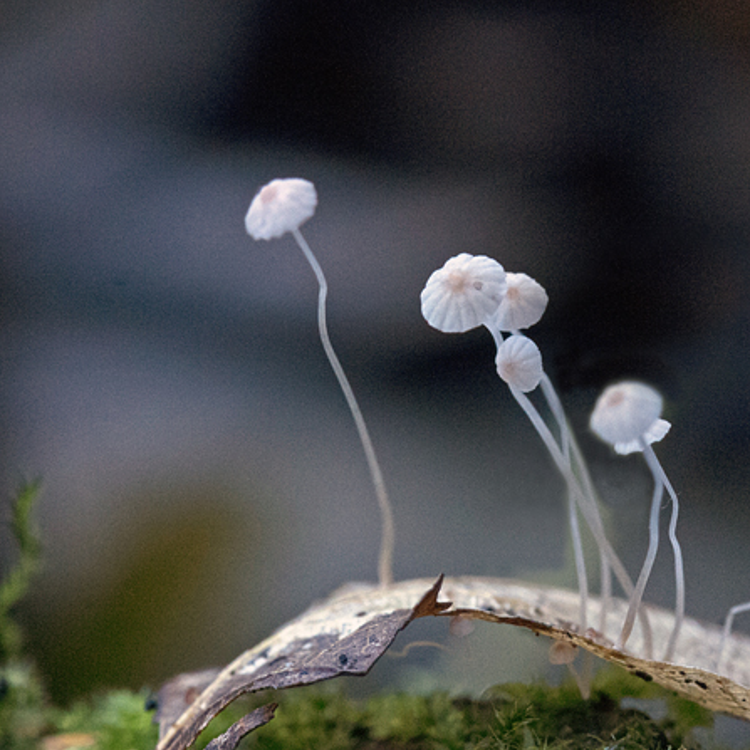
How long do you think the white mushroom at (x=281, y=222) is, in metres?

0.028 meters.

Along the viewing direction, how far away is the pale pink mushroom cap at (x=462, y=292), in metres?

0.054 meters.

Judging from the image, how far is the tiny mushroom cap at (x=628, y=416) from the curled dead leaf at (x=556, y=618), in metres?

0.018 meters.

